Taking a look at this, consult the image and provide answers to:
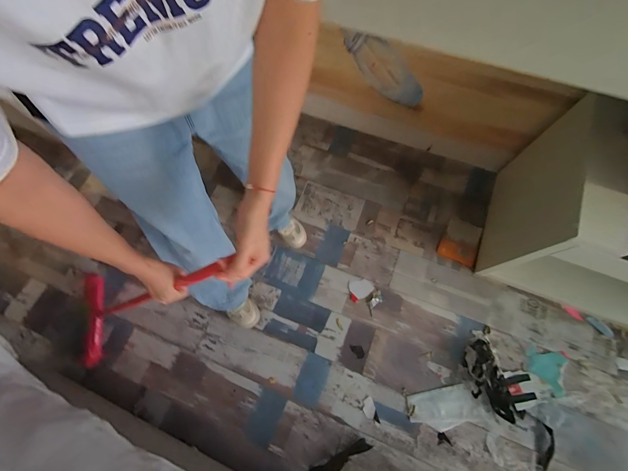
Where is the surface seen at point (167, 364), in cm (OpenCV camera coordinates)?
(-54.2, 47.7, 103.2)

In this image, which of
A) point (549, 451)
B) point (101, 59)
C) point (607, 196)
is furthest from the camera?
point (549, 451)

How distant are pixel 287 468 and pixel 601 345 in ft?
3.672

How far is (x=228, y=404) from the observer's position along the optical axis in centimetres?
98.2

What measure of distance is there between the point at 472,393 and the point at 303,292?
0.668 metres

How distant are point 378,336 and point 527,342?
514 mm

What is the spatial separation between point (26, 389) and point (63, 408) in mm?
104

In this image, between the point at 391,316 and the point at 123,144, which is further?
the point at 391,316

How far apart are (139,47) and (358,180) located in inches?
43.53

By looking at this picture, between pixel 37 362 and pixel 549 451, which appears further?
pixel 37 362

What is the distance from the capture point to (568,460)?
0.842 metres

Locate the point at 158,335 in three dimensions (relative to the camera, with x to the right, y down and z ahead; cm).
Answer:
(-59.1, 37.9, 105.9)

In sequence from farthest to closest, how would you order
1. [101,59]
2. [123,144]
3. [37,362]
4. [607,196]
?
[37,362]
[607,196]
[123,144]
[101,59]

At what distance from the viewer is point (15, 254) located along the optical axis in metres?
1.185

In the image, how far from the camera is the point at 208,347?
1053 mm

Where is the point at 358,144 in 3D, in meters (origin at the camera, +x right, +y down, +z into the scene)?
(0.212, -0.437, 1.336)

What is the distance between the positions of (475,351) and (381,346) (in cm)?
31.5

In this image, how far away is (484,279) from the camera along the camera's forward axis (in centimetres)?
108.0

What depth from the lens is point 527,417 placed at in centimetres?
89.5

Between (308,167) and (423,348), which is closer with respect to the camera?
(423,348)

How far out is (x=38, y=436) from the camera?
2.041 feet

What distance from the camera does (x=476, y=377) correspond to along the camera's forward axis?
0.907 metres

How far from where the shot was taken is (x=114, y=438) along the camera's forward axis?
679 millimetres
